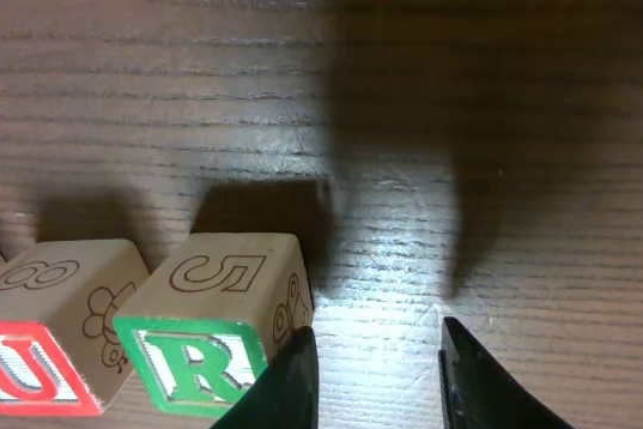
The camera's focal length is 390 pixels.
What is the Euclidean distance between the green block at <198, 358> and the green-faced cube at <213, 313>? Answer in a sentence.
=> The vector from the green block at <198, 358> to the green-faced cube at <213, 313> has a length of 1.2 cm.
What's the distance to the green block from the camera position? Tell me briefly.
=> The depth at the green block is 7.9 cm.
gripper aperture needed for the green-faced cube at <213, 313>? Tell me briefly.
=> In reality, the green-faced cube at <213, 313> is 4.6 cm wide.
